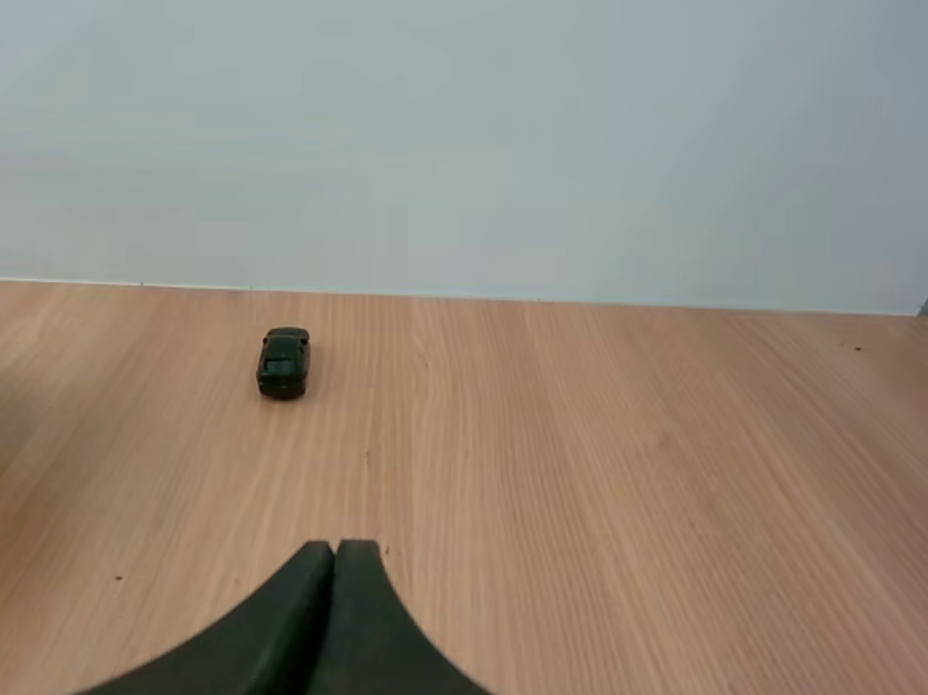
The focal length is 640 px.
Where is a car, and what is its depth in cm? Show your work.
Location: (281, 360)
Edge pixels: (258, 364), (307, 364)
Apparent span = 307 - 258 = 49 px
True span ≈ 2.8 cm
Distance from the camera = focal length × true span / apparent span = 640 × 2.8 / 49 = 36.6 cm
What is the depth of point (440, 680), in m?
0.067
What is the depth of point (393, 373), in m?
0.400
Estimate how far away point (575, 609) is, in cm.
26.3
